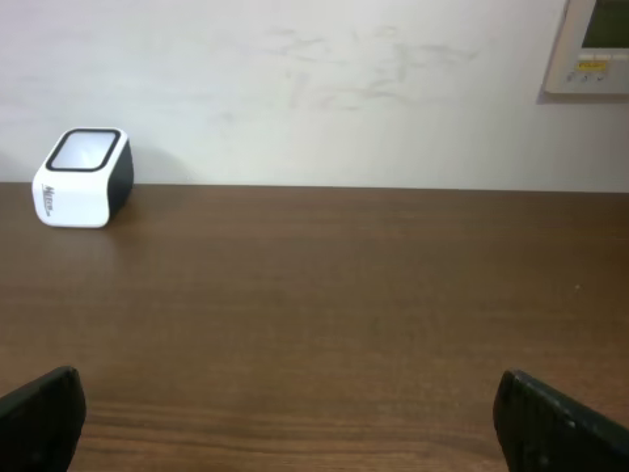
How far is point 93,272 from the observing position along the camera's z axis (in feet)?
1.382

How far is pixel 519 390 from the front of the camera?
0.088 meters

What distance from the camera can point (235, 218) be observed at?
537 mm

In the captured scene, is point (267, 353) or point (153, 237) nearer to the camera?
point (267, 353)

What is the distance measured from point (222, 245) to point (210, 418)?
0.227 meters

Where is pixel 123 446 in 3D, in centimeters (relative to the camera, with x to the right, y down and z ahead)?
(-12.1, 13.3, 26.1)

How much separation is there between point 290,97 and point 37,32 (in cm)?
33.4

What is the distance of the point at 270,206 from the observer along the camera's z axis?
1.878 ft

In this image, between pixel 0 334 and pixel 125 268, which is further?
pixel 125 268

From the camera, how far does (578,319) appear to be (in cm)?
39.6

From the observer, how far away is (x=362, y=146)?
61.5 centimetres

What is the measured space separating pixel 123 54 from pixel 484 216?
51.7cm

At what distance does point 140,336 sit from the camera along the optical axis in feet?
1.132

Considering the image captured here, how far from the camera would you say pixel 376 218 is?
0.553m

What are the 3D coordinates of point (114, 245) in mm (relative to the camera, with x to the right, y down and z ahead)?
(-226, 11, 466)

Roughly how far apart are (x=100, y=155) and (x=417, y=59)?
0.421 meters
